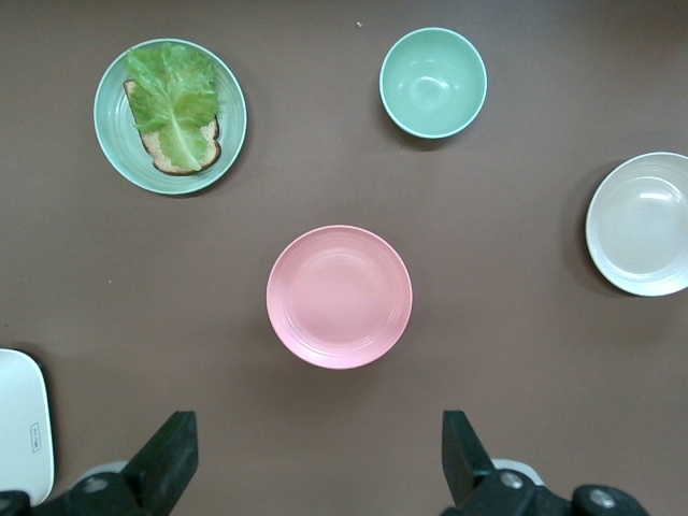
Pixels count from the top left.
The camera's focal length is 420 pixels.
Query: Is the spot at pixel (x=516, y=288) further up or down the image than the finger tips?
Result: Up
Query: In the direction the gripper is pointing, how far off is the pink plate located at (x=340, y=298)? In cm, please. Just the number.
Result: 42.4
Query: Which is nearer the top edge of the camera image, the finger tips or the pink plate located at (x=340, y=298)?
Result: The pink plate located at (x=340, y=298)
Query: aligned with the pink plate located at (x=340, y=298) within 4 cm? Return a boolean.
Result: True
